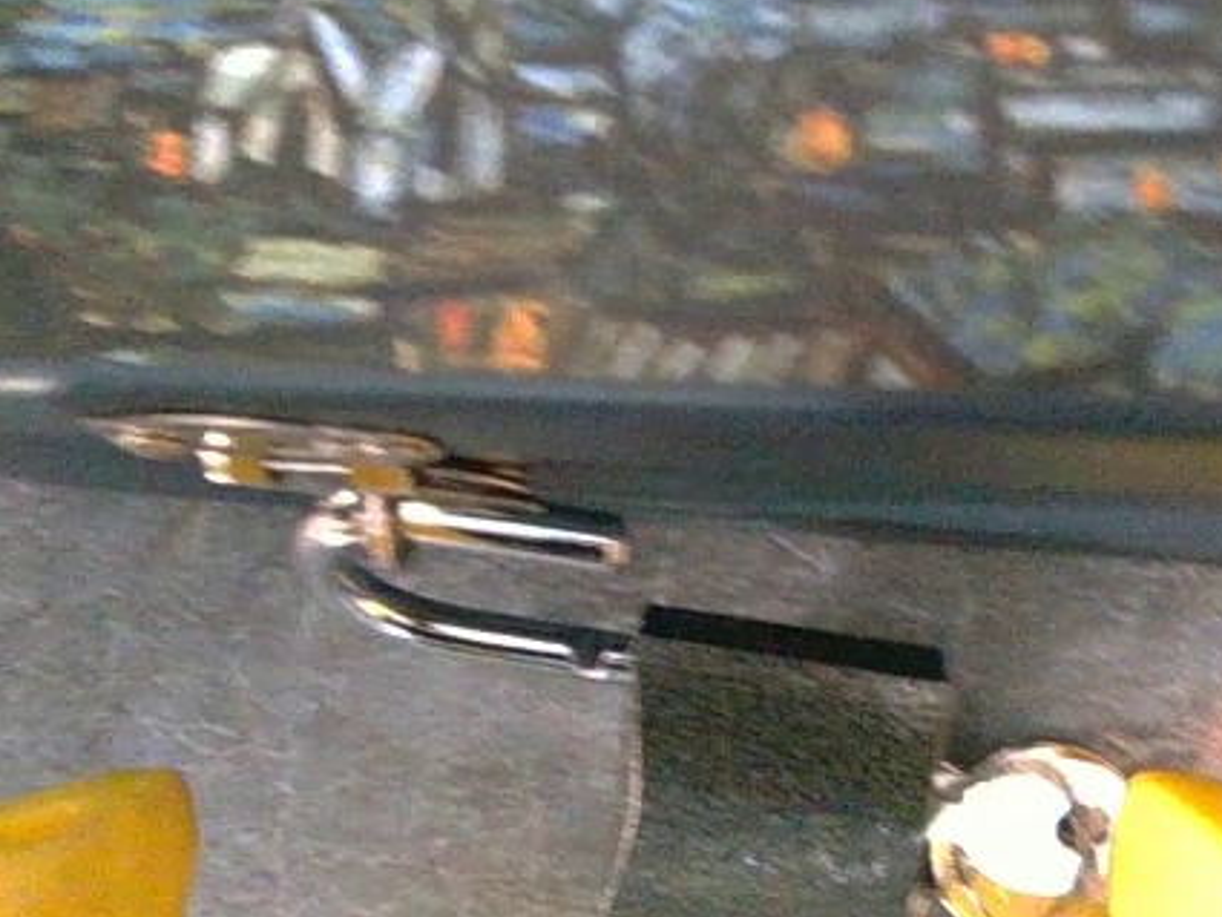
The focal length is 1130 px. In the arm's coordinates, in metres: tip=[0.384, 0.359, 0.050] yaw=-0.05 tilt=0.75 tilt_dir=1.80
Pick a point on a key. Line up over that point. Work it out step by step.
Key: at (1022, 832)
Going straight down, the gripper lands at: (665, 823)
Gap right in the image ≈ 0.030 m
Gap up in the image ≈ -0.002 m
Image right, in the arm's axes = (cos(yaw), sin(yaw)) = (cos(-0.05), sin(-0.05)) = (0.999, -0.050)
Image up, in the arm's axes = (-sin(yaw), cos(yaw)) = (0.050, 0.999)
Move = gap right * image right + gap up * image up = 0.030 * (0.999, -0.050) + (-0.002) * (0.050, 0.999) = (0.030, -0.003) m
Goal = tip + move = (0.384, 0.359) + (0.030, -0.003) = (0.414, 0.356) m
Distance to move = sqrt(0.030^2 + (-0.003)^2) = 0.030 m
Lined up before the move (within 0.02 m)? 0.030 >= 0.02, so no
